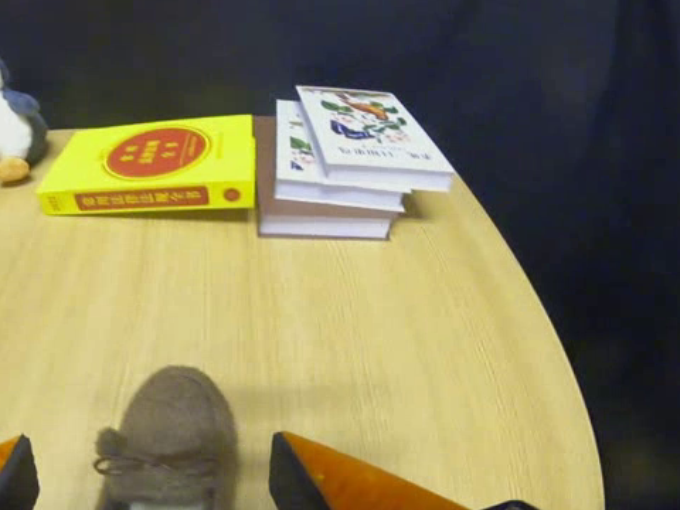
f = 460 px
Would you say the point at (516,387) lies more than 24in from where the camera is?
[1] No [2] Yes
[1] No
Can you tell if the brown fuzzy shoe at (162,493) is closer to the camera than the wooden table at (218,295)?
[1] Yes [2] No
[1] Yes
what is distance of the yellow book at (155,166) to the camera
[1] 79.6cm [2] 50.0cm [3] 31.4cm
[2] 50.0cm
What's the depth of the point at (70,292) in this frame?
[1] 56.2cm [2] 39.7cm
[2] 39.7cm
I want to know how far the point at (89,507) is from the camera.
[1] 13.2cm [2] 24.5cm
[2] 24.5cm
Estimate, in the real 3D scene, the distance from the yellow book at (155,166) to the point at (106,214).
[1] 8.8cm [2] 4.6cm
[1] 8.8cm
